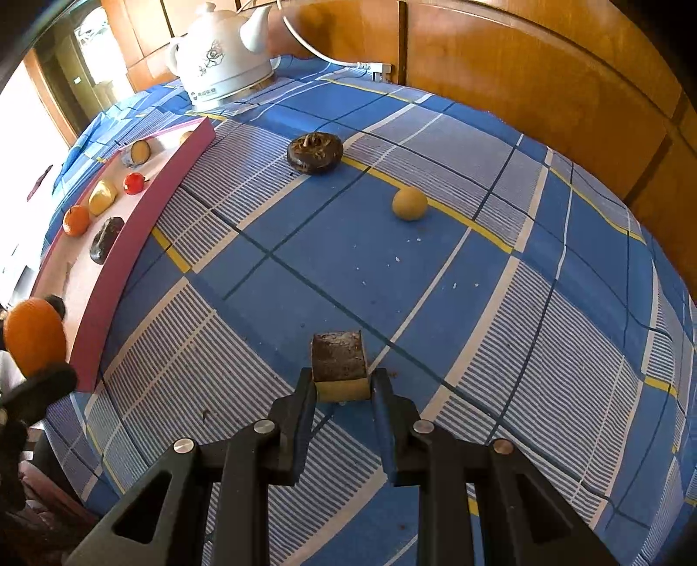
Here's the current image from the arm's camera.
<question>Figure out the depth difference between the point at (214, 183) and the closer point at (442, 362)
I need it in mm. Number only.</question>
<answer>67</answer>
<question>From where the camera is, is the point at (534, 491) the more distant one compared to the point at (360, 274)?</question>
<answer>no</answer>
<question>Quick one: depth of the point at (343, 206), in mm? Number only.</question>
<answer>186</answer>
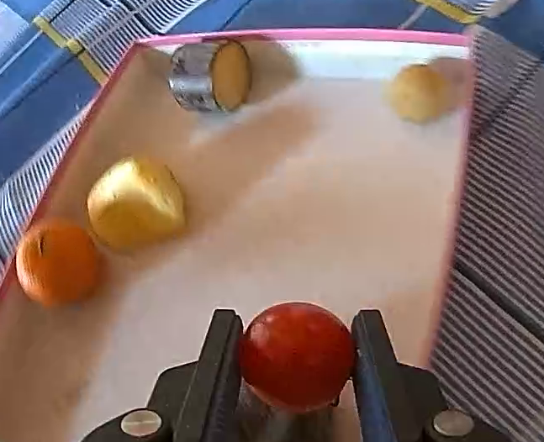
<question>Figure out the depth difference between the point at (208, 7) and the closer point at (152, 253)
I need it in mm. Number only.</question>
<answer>81</answer>
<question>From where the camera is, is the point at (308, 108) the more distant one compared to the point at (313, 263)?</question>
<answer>yes</answer>
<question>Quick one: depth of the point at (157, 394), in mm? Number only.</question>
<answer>90</answer>
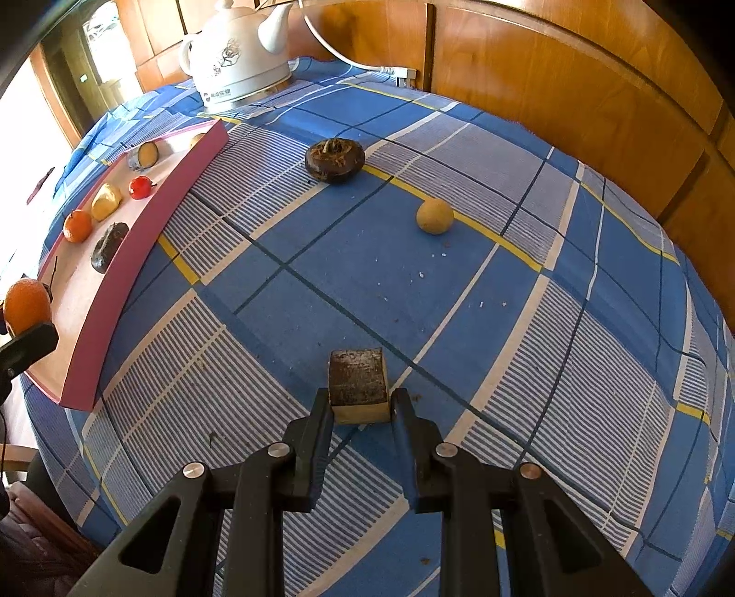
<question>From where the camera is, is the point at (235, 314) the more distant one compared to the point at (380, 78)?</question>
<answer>no</answer>
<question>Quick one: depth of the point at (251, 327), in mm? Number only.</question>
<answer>151</answer>
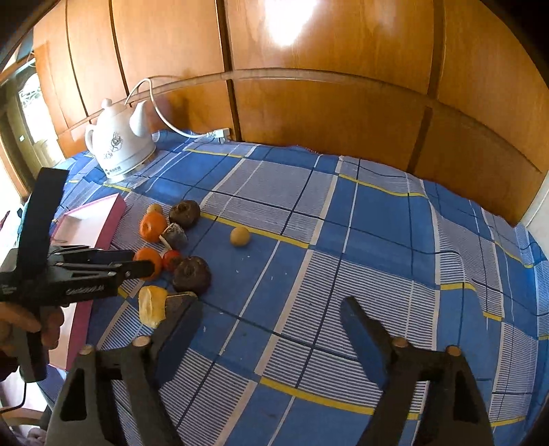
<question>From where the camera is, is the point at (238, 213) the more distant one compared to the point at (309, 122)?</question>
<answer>no</answer>
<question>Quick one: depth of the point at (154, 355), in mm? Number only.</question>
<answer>61</answer>
